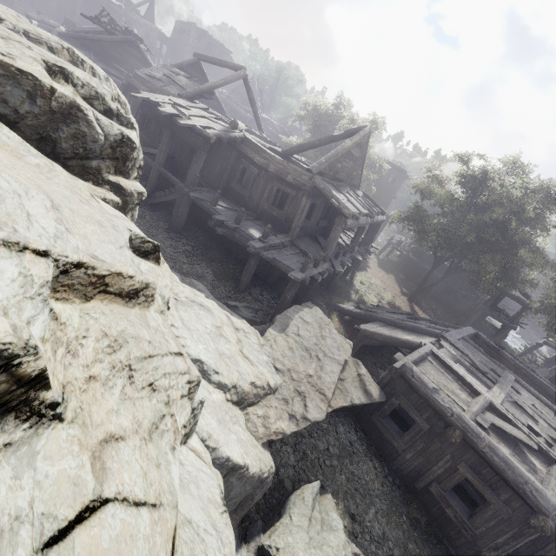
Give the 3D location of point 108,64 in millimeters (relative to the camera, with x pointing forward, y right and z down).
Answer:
(22297, -13622, -17106)

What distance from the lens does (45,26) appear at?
29.8m

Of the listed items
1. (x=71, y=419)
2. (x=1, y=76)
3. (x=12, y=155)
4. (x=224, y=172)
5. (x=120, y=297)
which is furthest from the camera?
(x=224, y=172)

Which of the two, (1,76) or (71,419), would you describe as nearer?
(71,419)

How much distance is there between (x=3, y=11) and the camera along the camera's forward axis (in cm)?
658

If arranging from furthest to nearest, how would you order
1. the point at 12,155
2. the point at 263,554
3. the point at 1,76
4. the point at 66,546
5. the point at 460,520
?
the point at 460,520, the point at 263,554, the point at 1,76, the point at 12,155, the point at 66,546

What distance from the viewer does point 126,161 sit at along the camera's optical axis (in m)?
5.78

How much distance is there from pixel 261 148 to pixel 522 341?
54431 millimetres

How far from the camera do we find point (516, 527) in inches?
272

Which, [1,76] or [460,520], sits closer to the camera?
[1,76]

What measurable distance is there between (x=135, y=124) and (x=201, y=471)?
21.0ft

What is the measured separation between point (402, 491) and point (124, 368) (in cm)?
1015

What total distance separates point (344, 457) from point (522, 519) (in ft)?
14.3

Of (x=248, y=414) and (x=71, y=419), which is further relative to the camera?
(x=248, y=414)

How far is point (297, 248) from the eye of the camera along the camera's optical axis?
44.0 feet

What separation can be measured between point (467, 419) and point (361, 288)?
14.1 meters

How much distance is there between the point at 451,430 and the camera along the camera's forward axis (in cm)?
796

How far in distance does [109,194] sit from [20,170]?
10.1 ft

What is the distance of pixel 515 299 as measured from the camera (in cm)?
2509

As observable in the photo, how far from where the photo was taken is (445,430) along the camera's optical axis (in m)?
8.12

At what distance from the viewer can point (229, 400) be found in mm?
5992

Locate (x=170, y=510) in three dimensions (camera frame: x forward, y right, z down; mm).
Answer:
(1691, -653, 1414)

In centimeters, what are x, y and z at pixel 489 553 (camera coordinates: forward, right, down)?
(720, 548, 714)
